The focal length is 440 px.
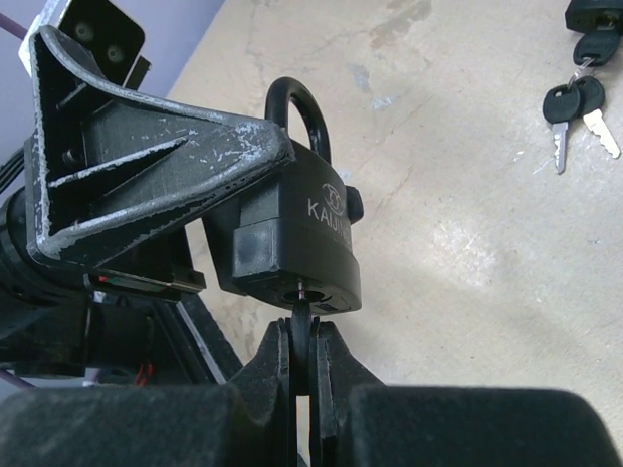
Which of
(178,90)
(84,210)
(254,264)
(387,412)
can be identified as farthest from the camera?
(178,90)

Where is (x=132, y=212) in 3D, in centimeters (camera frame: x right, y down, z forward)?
(-5.5, -0.6, 13.3)

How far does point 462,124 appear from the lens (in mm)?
312

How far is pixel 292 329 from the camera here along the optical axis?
0.397ft

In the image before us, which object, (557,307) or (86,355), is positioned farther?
(86,355)

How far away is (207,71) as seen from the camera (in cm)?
54.0

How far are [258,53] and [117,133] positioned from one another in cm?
36.4

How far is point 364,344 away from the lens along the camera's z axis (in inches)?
12.30

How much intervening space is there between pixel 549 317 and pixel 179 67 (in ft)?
1.784

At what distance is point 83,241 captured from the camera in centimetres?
13.5

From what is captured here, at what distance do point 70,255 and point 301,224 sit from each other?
7.5 centimetres

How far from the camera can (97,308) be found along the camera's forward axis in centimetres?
40.8

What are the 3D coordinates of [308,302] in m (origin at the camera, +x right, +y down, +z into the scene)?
(-0.001, 0.023, 0.144)

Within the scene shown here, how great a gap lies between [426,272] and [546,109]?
127mm

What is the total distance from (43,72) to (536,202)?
265mm

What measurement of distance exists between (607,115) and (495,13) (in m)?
0.119

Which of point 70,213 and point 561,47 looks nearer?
point 70,213

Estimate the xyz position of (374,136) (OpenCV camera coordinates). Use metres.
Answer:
(0.051, -0.079, 0.358)

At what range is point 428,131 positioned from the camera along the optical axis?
0.328 m

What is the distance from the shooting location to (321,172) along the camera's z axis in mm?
147

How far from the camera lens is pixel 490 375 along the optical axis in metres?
0.257

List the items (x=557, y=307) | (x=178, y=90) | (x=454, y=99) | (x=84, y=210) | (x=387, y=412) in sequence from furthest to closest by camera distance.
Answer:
1. (x=178, y=90)
2. (x=454, y=99)
3. (x=557, y=307)
4. (x=84, y=210)
5. (x=387, y=412)

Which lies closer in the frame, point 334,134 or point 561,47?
point 561,47
